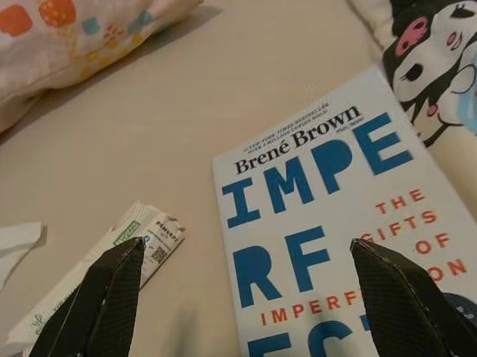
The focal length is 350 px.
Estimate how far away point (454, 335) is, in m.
0.067
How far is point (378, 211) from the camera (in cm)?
20.9
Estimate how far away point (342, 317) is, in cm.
18.8
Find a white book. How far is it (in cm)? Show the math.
Pixel: (336, 252)
Edge pixels: (227, 261), (474, 222)
Size in the image = √((474 - 227)² + (261 - 222)²) = 250 px
True size ≈ 14.2 cm
Depth = focal length × true size / size in the image = 350 × 14.2 / 250 = 19.9 cm
